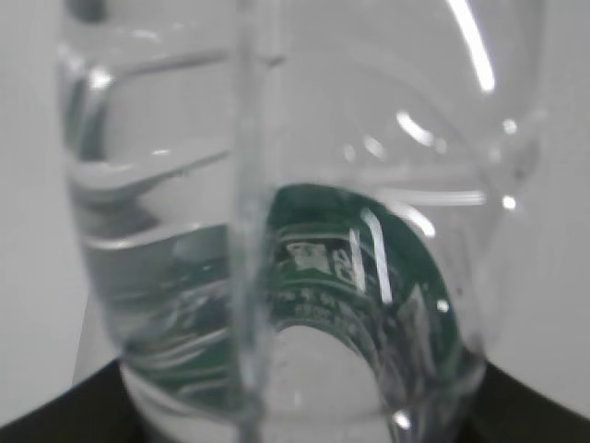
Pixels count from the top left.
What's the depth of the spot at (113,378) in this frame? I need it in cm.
7.5 centimetres
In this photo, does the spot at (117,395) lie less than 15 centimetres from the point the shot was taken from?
Yes
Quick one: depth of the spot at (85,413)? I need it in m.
0.065 metres
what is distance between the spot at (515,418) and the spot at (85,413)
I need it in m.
0.061 metres
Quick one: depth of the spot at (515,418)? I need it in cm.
6.3 centimetres
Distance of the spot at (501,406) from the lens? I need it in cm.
6.6 centimetres
